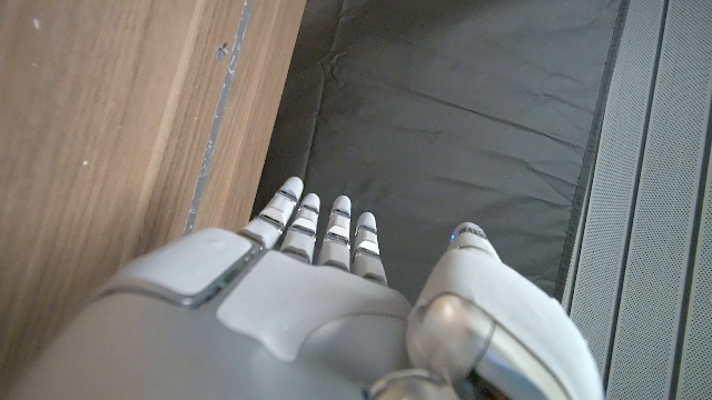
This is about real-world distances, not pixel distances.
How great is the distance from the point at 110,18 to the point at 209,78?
0.107m

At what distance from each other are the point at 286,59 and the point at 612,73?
2.946 ft

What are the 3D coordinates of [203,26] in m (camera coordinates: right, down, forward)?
(-0.128, -0.137, 0.201)

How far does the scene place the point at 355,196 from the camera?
22.30 inches

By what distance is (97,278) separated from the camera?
15.7 cm

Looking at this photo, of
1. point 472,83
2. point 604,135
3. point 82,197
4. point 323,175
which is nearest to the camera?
point 82,197

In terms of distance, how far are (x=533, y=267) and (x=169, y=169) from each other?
81.3 centimetres

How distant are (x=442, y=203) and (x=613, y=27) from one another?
704 millimetres

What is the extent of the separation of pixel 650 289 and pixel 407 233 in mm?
1097

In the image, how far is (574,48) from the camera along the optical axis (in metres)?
0.681

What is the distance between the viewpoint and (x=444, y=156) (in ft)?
1.997

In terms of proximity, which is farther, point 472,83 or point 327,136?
point 472,83

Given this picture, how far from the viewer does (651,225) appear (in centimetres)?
100.6

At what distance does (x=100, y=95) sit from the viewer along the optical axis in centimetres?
13.0

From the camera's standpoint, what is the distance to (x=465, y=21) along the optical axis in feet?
2.046

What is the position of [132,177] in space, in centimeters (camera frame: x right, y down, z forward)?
(-15.2, -2.0, 16.5)

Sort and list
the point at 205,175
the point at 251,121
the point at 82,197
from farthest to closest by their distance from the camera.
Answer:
the point at 251,121 → the point at 205,175 → the point at 82,197

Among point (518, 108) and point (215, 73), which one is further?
point (518, 108)

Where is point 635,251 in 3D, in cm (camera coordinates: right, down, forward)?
(113.5, 16.4, 101.8)

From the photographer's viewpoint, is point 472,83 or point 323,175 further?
point 472,83

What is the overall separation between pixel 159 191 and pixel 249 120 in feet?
0.647

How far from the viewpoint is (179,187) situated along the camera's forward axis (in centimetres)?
22.5

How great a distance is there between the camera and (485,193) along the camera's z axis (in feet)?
2.087
